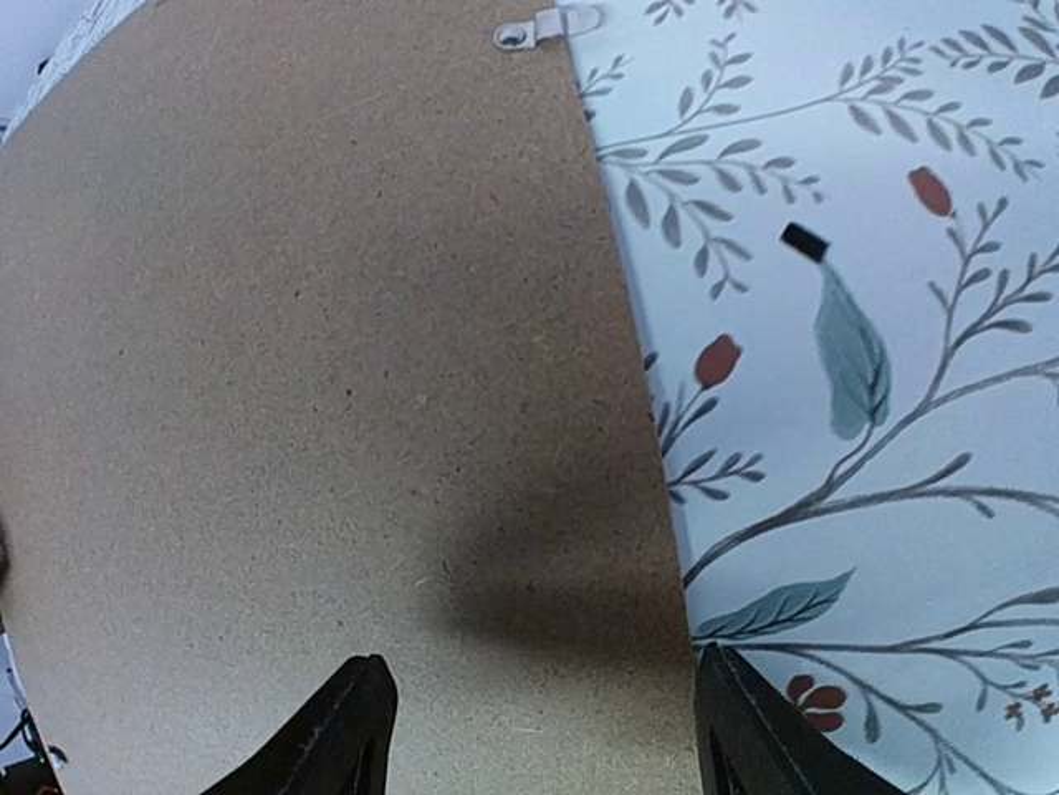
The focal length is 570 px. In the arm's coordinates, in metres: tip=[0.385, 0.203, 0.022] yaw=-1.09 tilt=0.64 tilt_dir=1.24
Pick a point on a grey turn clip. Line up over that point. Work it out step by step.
Grey turn clip: at (556, 24)
Going straight down, the gripper lands at: (569, 656)
Error right in the picture ≈ 0.001 m
Error up in the picture ≈ 0.134 m
Picture right, in the arm's axes = (cos(yaw), sin(yaw)) = (cos(-1.09), sin(-1.09)) = (0.462, -0.887)
Picture up, in the arm's axes = (-sin(yaw), cos(yaw)) = (0.887, 0.462)
Move = error right * picture right + error up * picture up = 0.001 * (0.462, -0.887) + 0.134 * (0.887, 0.462) = (0.119, 0.061) m
New position = tip + move = (0.385, 0.203) + (0.119, 0.061) = (0.504, 0.264) m
Distance to move = sqrt(0.119^2 + 0.061^2) = 0.134 m
Already lined up (within 0.02 m)? 0.134 >= 0.02, so no
